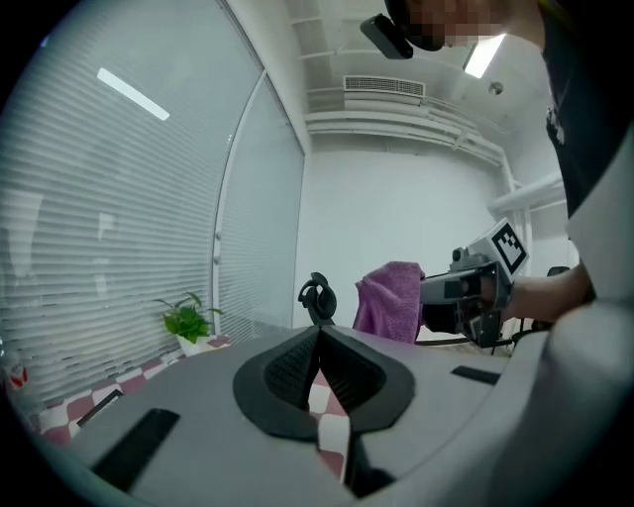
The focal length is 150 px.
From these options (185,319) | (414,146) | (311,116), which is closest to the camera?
(185,319)

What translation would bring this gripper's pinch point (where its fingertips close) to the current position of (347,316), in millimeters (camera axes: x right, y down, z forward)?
(326, 695, 1546)

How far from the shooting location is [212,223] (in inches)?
22.99

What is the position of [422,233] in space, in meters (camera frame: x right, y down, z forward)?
(1.325, -0.247, 1.683)

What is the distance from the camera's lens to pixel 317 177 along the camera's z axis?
1.867 m

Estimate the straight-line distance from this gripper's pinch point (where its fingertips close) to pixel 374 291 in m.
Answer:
0.075

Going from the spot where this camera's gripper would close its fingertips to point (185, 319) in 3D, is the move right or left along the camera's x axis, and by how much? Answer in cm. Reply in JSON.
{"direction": "left", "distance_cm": 43.6}

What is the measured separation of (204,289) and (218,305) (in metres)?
0.099

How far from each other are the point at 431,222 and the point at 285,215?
5.996ft

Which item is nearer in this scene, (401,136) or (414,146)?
(401,136)

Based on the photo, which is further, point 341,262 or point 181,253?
point 341,262

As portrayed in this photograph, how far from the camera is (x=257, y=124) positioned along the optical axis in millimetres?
761

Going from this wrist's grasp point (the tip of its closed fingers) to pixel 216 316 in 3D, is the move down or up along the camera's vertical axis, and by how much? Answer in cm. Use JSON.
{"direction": "down", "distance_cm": 24.5}

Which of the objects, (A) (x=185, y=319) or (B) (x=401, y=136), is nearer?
(A) (x=185, y=319)

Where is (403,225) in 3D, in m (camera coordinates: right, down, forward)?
(1.063, -0.341, 1.711)

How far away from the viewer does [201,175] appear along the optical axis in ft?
1.596

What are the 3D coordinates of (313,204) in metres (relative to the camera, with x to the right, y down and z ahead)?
(-0.063, -0.597, 1.804)

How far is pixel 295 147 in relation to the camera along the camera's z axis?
147.5 cm

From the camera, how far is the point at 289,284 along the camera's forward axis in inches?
62.26

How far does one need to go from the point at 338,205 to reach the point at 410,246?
102.8 centimetres

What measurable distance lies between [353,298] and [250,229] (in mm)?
1329

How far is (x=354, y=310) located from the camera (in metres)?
1.654

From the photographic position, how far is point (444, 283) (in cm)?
13.7

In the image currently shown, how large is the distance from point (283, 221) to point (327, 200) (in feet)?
2.353

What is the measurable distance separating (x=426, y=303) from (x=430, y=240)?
6.628ft

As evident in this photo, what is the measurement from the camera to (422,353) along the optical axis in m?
0.056

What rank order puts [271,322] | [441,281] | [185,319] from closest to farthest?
[441,281] → [185,319] → [271,322]
